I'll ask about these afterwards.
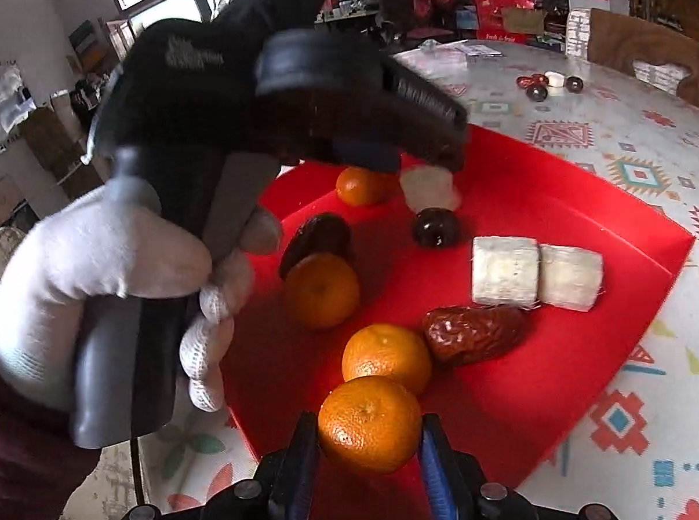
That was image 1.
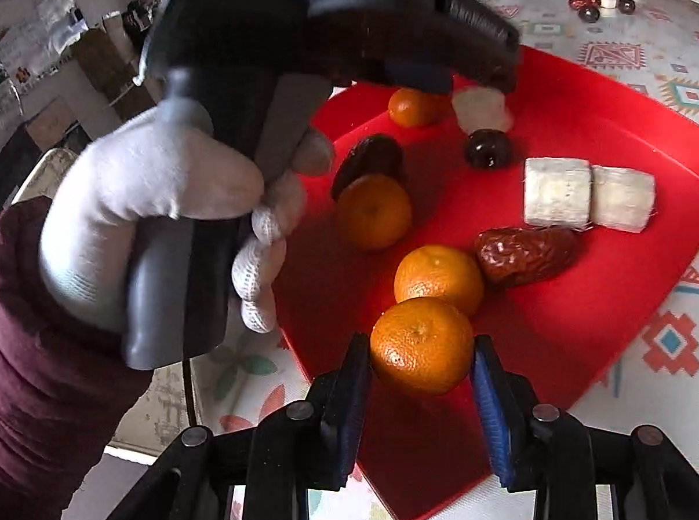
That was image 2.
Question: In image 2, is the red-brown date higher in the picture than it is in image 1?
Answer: yes

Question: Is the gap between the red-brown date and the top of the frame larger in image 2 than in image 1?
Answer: no

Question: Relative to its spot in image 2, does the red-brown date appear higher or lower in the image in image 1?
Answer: lower

